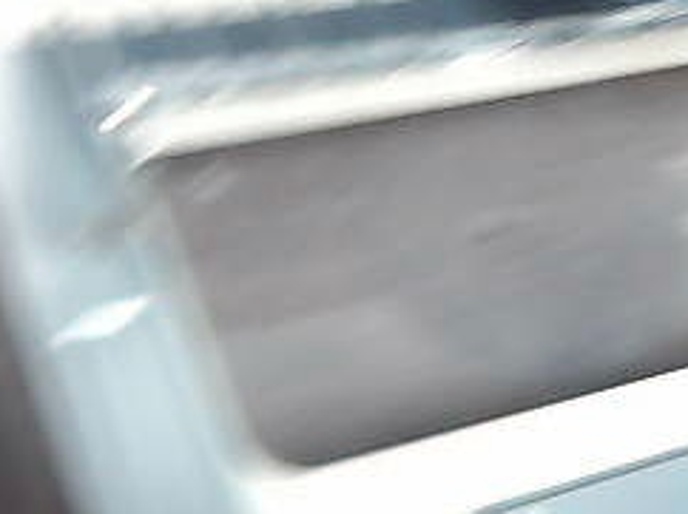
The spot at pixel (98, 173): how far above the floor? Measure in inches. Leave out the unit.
1.4

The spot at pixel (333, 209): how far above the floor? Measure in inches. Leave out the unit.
0.0

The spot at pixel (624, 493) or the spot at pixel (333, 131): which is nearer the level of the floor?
spot at pixel (333, 131)

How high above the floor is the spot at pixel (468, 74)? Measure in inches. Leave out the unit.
0.7

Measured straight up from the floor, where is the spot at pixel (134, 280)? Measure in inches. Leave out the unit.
1.6

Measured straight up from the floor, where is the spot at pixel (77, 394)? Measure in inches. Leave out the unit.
1.7

